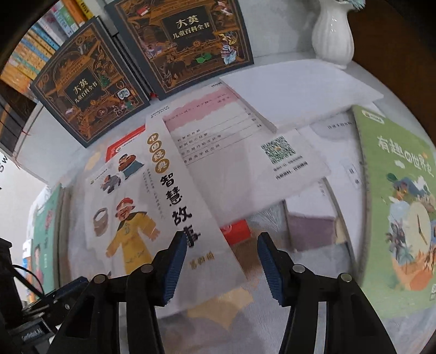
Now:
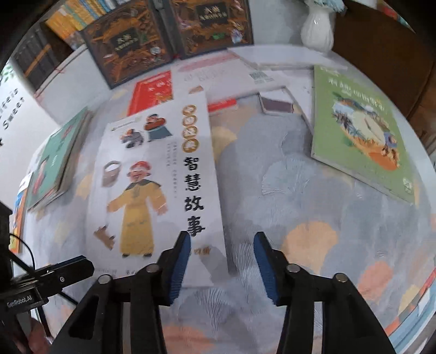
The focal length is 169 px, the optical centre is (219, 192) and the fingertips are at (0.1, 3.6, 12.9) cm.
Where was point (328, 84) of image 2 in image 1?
[379, 151]
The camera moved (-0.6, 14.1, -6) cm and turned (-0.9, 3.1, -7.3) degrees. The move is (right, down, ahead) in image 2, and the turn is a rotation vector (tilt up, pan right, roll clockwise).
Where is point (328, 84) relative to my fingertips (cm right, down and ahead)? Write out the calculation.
In image 1: (379, 151)
Lens distortion: too large to triangulate
Depth by eye ≈ 17.2 cm
Right of the camera ≈ 16.1 cm
Down from the camera ≈ -16.1 cm
Offset = (right, down, depth) - fingertips = (16.1, -16.1, 17.2) - (0.1, 3.6, 12.9) = (16.0, -19.7, 4.3) cm
Between the fingers? no
